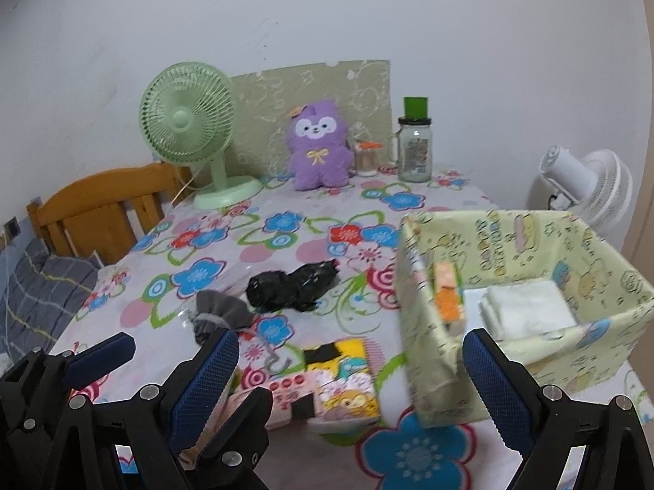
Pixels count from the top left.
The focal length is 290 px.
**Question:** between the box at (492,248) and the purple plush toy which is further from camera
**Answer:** The purple plush toy.

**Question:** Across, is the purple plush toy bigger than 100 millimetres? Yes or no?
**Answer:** Yes.

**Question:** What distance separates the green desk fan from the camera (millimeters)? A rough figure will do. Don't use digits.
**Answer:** Four hundred twenty-nine millimetres.

